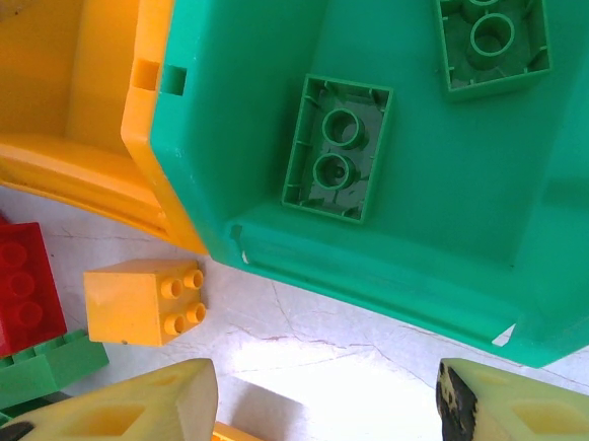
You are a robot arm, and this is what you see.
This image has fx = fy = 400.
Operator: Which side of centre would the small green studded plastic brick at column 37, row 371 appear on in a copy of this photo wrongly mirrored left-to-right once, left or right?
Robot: right
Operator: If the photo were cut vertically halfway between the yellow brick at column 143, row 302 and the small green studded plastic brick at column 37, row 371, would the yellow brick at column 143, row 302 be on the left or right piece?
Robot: right
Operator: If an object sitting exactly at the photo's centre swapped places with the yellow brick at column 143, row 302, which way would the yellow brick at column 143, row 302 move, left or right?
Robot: right
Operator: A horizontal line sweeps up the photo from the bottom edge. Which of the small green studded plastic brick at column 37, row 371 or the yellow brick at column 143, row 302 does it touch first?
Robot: the small green studded plastic brick
